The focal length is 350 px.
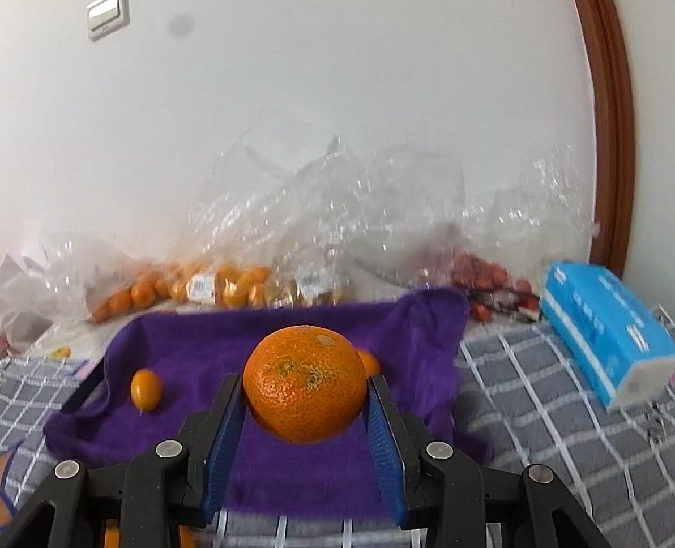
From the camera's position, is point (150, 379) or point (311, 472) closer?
point (311, 472)

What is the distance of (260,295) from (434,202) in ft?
0.806

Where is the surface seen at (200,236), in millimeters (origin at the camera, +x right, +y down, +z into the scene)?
(-193, -55, 465)

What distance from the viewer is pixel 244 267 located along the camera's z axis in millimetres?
465

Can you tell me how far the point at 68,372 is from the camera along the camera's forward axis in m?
0.334

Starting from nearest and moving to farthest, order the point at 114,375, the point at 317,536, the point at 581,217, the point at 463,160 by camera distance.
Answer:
the point at 317,536 → the point at 114,375 → the point at 581,217 → the point at 463,160

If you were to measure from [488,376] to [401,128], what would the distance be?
34.7 cm

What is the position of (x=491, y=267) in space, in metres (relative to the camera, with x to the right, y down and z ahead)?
(0.195, -0.010, 0.412)

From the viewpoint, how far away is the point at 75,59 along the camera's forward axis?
40.4 cm

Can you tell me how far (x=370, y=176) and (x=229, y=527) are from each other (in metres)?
0.292

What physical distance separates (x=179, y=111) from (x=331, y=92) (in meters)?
0.232

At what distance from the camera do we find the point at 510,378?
0.896 feet

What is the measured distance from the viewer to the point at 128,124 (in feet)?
1.507

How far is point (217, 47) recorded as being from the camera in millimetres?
414

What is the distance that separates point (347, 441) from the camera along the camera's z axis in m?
0.236

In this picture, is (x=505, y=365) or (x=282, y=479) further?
(x=505, y=365)

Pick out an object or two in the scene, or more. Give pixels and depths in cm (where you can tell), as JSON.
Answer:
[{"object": "purple towel", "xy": [222, 345], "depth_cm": 36.3}, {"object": "small oval kumquat", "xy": [145, 388], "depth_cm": 27.1}, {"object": "blue tissue pack", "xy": [610, 334]}]

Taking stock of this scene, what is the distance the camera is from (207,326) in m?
0.370
